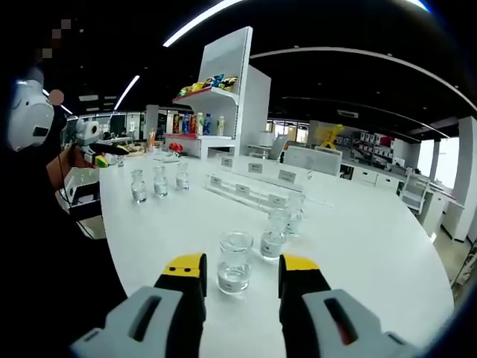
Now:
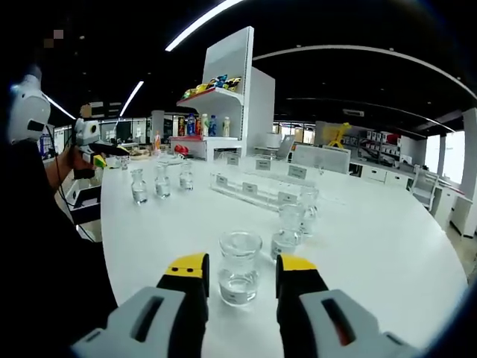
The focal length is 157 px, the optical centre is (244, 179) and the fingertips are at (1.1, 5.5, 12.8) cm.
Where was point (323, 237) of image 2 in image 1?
[310, 237]
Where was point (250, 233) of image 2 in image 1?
[244, 234]
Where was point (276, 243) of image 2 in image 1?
[265, 241]
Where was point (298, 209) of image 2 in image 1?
[284, 214]
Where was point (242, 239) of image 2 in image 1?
[238, 238]
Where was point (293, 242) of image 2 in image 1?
[280, 241]
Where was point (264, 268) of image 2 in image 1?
[255, 263]
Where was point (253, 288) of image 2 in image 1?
[246, 278]
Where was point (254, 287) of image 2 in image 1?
[246, 278]
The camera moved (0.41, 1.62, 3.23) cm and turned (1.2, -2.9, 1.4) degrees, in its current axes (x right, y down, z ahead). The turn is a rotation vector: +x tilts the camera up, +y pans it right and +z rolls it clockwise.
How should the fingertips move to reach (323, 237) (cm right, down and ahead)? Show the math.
Same point in image 1: (310, 237)
Lens distortion: too large to triangulate
Depth by eye ≈ 27.2 cm
Right of the camera ≈ 15.9 cm
Down from the camera ≈ 11.7 cm
Offset = (right, down, depth) - fingertips = (15.9, 11.7, 27.2) - (1.1, 5.5, 12.8) = (14.8, 6.2, 14.4) cm
Would the fingertips close on that exact spot? no
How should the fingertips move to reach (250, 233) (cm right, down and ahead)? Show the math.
Same point in image 1: (244, 234)
Lens distortion: small
Without the rotation = (244, 234) rotated by (-1.2, 2.9, -1.4) degrees = (253, 238)
Shift in y = 238 - 233 = 5 px, too small to triangulate
Depth by eye ≈ 14.2 cm
Right of the camera ≈ 0.6 cm
Down from the camera ≈ 5.2 cm
Offset = (right, down, depth) - fingertips = (0.6, 5.2, 14.2) - (1.1, 5.5, 12.8) = (-0.5, -0.3, 1.4) cm
Would the fingertips close on that exact spot? maybe
